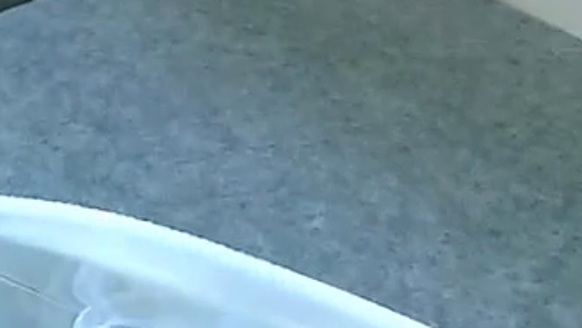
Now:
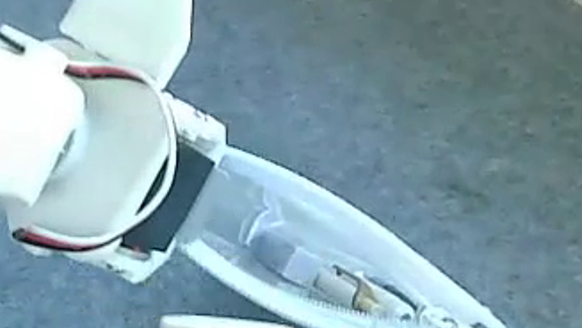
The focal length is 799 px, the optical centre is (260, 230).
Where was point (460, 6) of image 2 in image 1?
[532, 100]
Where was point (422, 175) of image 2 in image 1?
out of view
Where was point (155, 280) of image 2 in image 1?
out of view
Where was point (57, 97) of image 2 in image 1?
out of view
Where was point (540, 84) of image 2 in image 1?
out of view
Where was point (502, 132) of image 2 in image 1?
out of view
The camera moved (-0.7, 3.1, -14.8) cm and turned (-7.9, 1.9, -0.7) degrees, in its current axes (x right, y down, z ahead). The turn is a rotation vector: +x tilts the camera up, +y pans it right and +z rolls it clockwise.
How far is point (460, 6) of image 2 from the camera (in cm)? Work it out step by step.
Match in image 1: (532, 100)
Lens distortion: small
Corrected for the turn = (532, 100) rotated by (7.9, -1.9, 0.7) degrees = (513, -11)
Shift in x = 513 − 460 = 53 px
Pixels from centre = 513 − 260 = 253 px
Depth = (focal length × move right − pixels from centre × move ahead) ÷ shift = (799 × (-0.7) − 253 × (-14.8)) ÷ 53 = (-559.3 − (-3744.4)) ÷ 53 = 3185.1 ÷ 53 = 60.1 cm
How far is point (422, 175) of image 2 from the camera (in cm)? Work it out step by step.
Match in image 1: out of view, so can't triangulate
Depth ≈ 49.8 cm
